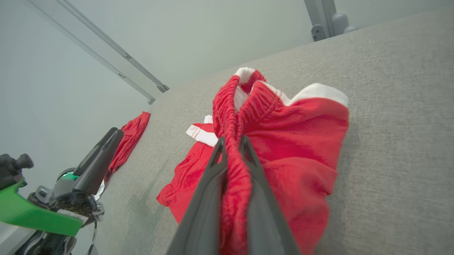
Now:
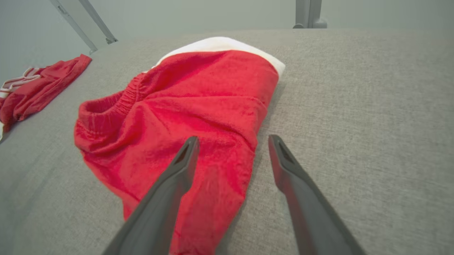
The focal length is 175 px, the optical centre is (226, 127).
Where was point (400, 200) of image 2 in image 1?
[395, 220]
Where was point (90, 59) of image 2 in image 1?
[149, 114]
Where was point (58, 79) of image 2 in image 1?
[131, 136]
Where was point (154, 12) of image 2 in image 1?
[186, 57]
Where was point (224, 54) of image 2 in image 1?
moved
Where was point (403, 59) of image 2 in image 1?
[407, 65]
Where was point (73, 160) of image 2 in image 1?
[152, 200]
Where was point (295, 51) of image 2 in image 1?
[301, 78]
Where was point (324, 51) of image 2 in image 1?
[327, 73]
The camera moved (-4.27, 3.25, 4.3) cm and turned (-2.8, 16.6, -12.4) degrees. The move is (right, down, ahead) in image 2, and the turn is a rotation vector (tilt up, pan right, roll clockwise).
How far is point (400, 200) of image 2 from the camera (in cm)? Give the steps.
In image 1: (395, 220)
Lens distortion: too large to triangulate
Depth by eye ≈ 10.2 cm
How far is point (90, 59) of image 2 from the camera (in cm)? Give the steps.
In image 1: (149, 114)
Lens distortion: too large to triangulate
Depth by eye ≈ 41.8 cm
